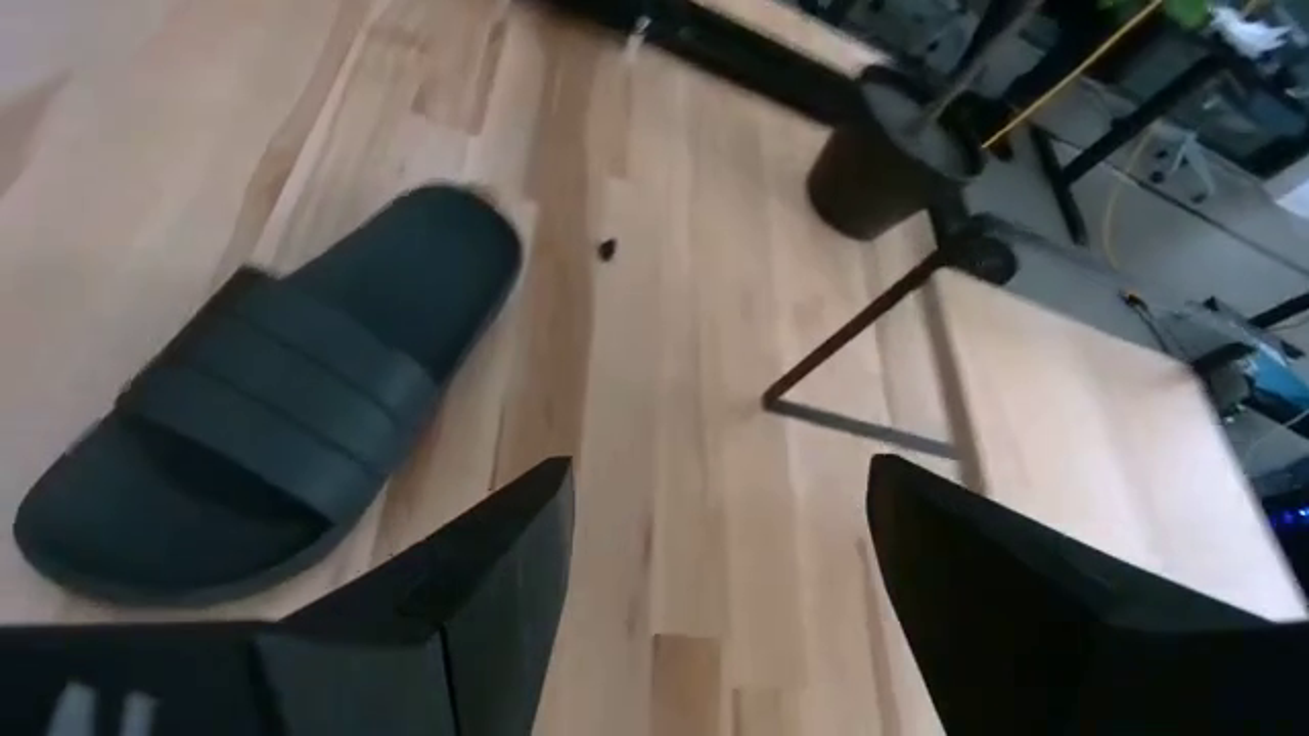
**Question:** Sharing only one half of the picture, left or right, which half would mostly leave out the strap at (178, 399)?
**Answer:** right

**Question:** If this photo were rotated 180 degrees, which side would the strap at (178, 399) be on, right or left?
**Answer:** right

